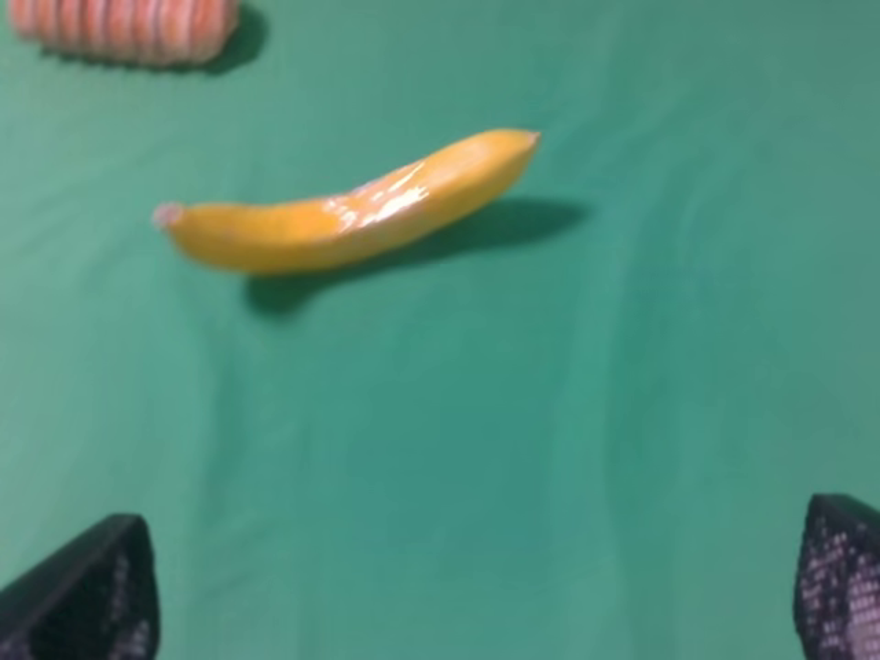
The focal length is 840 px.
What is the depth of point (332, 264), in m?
0.437
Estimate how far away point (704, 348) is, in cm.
40.6
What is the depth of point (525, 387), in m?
0.404
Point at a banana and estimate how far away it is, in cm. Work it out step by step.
Pixel: (337, 230)
Opposite edges: (181, 251), (520, 174)
Apparent size = sqrt((520 - 181)^2 + (251 - 174)^2) = 348 px
True size: about 17.1 cm
Distance from the camera = focal length * true size / apparent size = 840 * 17.1 / 348 = 41.3 cm
